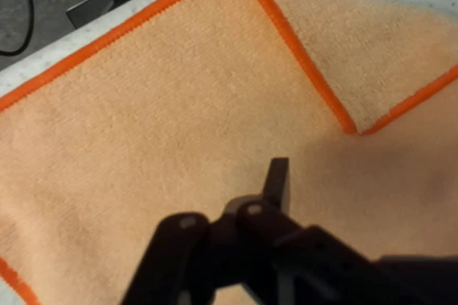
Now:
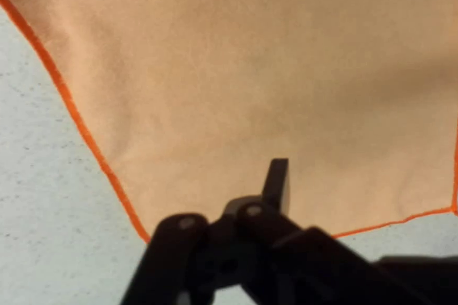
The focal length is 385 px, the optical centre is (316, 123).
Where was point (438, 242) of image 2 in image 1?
out of view
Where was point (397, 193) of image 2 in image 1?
out of view
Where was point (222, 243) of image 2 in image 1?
on the gripper
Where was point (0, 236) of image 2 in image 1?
out of view
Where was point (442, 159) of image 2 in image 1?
out of view
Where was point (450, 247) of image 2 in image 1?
out of view
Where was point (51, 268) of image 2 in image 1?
out of view
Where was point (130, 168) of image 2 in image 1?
out of view
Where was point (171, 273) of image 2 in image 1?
on the gripper
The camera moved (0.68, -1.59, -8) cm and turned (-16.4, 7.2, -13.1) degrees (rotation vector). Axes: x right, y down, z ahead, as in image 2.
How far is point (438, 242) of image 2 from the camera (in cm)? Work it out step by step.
In image 1: out of view, so can't triangulate
Depth ~ 39.1 cm
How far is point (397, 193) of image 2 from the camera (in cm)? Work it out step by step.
In image 1: out of view, so can't triangulate
Depth ~ 34.8 cm
